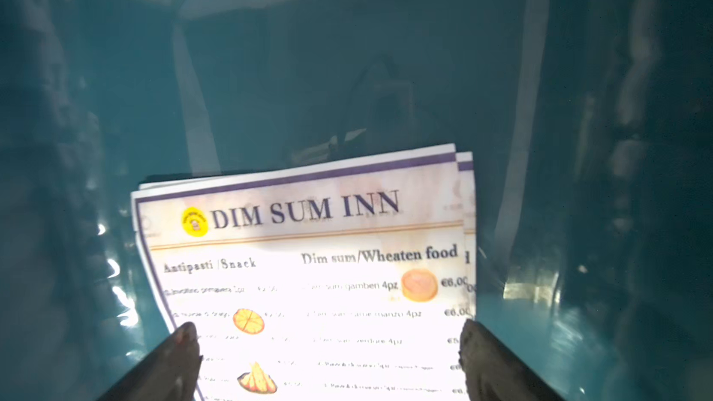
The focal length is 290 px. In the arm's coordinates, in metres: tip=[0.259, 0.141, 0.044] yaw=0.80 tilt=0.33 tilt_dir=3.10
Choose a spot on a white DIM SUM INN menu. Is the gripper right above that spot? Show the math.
White DIM SUM INN menu: pixel (315, 265)
Spot straight below the gripper: (344, 290)
Error right in the picture ≈ -0.012 m
Error up in the picture ≈ 0.009 m
Picture right, in the arm's axes = (cos(yaw), sin(yaw)) = (cos(0.80), sin(0.80)) = (0.697, 0.717)
Picture up, in the arm's axes = (-sin(yaw), cos(yaw)) = (-0.717, 0.697)
Move = error right × picture right + error up × picture up = -0.012 × (0.697, 0.717) + 0.009 × (-0.717, 0.697) = (-0.015, -0.002) m
Goal = tip + move = (0.259, 0.141) + (-0.015, -0.002) = (0.244, 0.139) m
Distance to move = √((-0.015)² + (-0.002)²) = 0.015 m
Lined up (within 0.02 m)? 0.015 < 0.02, so yes
